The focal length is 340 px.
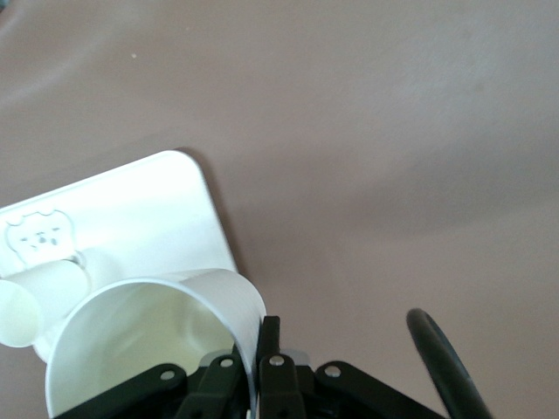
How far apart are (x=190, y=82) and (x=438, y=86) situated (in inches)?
9.34

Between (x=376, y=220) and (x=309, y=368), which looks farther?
(x=376, y=220)

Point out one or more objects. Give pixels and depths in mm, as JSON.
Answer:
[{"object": "tray", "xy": [148, 219], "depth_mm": 383}]

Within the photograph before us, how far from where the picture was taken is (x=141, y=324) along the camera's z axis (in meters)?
0.169

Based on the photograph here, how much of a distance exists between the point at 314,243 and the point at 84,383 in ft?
0.827

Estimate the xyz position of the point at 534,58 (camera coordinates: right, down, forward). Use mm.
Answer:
(216, -131, 286)

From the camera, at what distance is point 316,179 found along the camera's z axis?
0.342 meters

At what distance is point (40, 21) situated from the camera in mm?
354

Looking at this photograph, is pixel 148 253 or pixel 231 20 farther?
pixel 148 253

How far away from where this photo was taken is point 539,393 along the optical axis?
0.351 m

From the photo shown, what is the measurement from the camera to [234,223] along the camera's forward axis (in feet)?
1.207

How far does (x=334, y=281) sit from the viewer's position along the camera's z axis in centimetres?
36.3

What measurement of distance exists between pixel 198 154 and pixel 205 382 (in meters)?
0.284

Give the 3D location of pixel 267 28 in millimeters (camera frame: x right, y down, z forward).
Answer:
(-13, -173, 317)

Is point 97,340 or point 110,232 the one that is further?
point 110,232

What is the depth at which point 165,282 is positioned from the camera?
125 mm

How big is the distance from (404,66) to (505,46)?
0.272 ft

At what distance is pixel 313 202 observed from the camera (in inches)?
13.70
